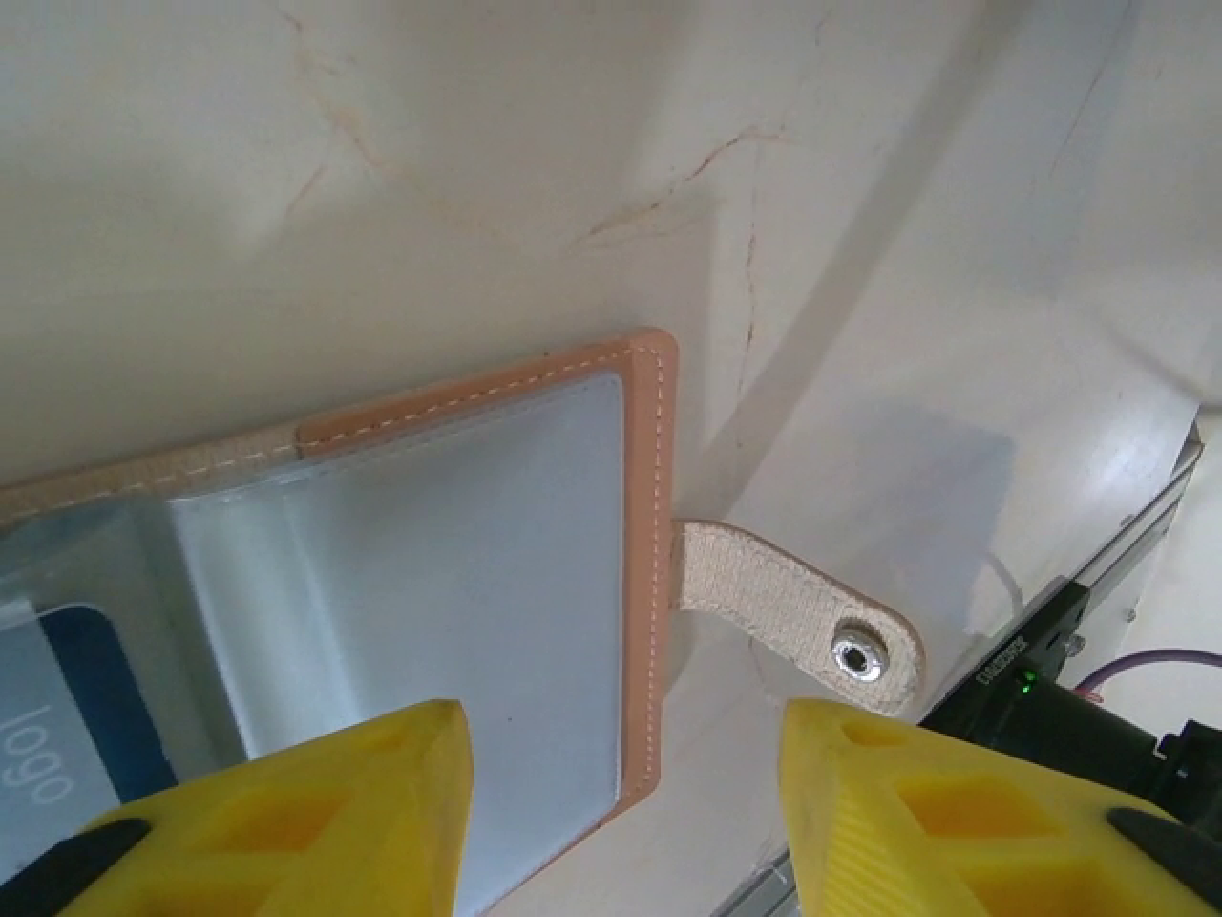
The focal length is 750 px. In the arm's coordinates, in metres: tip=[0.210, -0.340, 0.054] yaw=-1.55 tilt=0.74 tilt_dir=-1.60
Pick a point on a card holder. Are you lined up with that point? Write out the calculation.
Card holder: at (480, 554)
Going straight down, the gripper lands at: (496, 629)
Offset right in the picture ~ -0.001 m
Offset up in the picture ~ 0.014 m
Picture right, in the arm's axes = (cos(yaw), sin(yaw)) = (cos(-1.55), sin(-1.55)) = (0.021, -1.000)
Picture up, in the arm's axes = (-sin(yaw), cos(yaw)) = (1.000, 0.021)
Move = offset right * picture right + offset up * picture up = -0.001 * (0.021, -1.000) + 0.014 * (1.000, 0.021) = (0.014, 0.001) m
Target = tip + move = (0.210, -0.340) + (0.014, 0.001) = (0.224, -0.339) m
Length of the move = sqrt(0.014**2 + 0.001**2) = 0.014 m
Lined up (within 0.02 m)? 0.014 < 0.02, so yes
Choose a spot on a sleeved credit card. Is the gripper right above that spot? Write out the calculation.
Sleeved credit card: at (86, 690)
Going straight down, the gripper lands at: (496, 629)
Offset right in the picture ~ -0.048 m
Offset up in the picture ~ 0.021 m, after correcting for the viewing angle (in raw pixels, the point is below the landing spot)
Picture right, in the arm's axes = (cos(yaw), sin(yaw)) = (cos(-1.55), sin(-1.55)) = (0.021, -1.000)
Picture up, in the arm's axes = (-sin(yaw), cos(yaw)) = (1.000, 0.021)
Move = offset right * picture right + offset up * picture up = -0.048 * (0.021, -1.000) + 0.021 * (1.000, 0.021) = (0.020, 0.048) m
Target = tip + move = (0.210, -0.340) + (0.020, 0.048) = (0.230, -0.292) m
Length of the move = sqrt(0.020**2 + 0.048**2) = 0.052 m
Lined up (within 0.02 m)? 0.052 >= 0.02, so no
